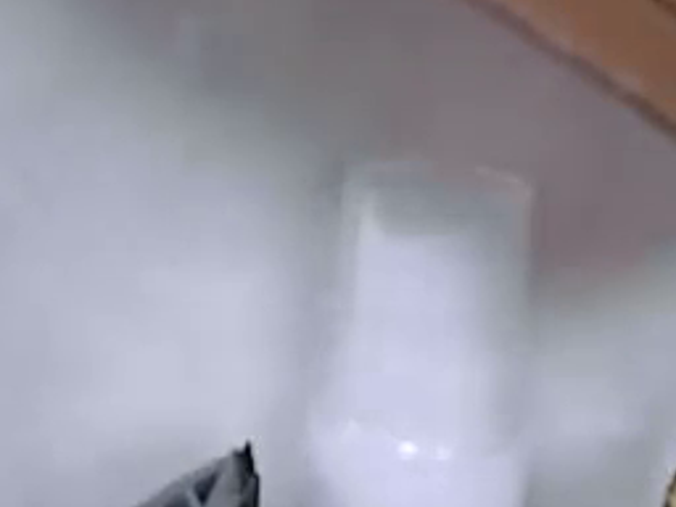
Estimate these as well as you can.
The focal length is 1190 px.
The camera sees the surface at column 304, row 151 at a depth of 13.2 cm.
From where the picture was taken, the surface at column 323, row 135 is about 13.2 cm away.
From the lens, the surface at column 27, row 120 is about 13.4 cm away.
The distance between the lens and the surface at column 286, row 141 is 13.2 cm.
The direct distance between the surface at column 603, row 241 and the surface at column 304, row 151 works out to 3.8 cm.
Measured in 3D, the distance from the surface at column 323, row 135 to the surface at column 666, row 318 is 4.8 cm.
The distance from the camera to the surface at column 666, row 318 comes out to 14.4 cm.
The distance between the lens and the surface at column 629, row 487 is 14.9 cm.
